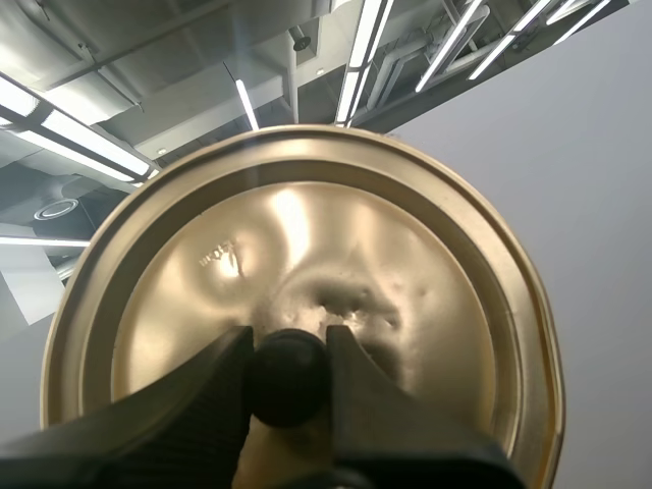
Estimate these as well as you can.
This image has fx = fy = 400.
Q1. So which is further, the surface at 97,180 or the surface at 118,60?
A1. The surface at 97,180.

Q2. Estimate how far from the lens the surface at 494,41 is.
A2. About 3.56 metres.

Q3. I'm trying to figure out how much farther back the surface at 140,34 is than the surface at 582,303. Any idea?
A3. About 1.51 metres.

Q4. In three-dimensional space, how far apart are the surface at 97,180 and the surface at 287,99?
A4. About 1.61 metres.

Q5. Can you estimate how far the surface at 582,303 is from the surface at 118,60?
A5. About 2.37 metres.

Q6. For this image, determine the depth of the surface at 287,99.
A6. About 3.26 metres.

